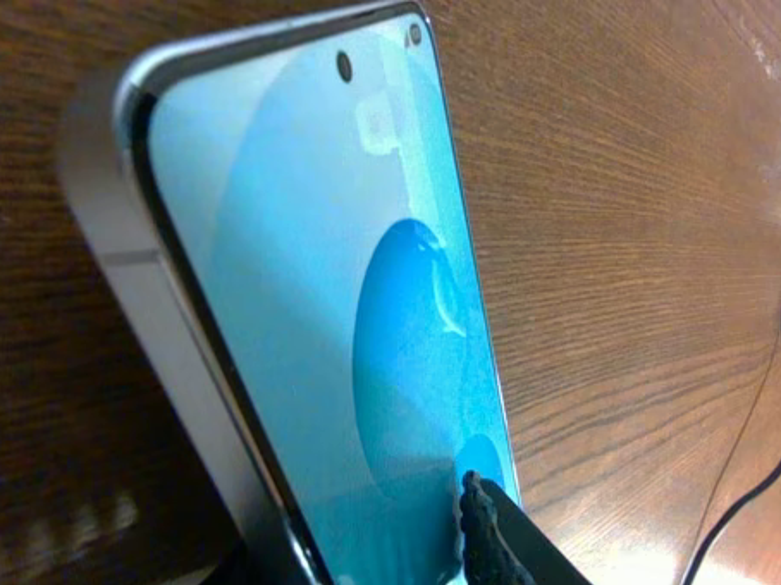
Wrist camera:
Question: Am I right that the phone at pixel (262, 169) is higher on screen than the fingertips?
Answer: yes

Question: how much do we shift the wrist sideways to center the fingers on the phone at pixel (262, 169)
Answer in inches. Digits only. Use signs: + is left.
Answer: 0.5

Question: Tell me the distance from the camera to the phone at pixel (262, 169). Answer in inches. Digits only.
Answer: 2.3

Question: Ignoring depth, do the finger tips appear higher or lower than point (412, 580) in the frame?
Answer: higher

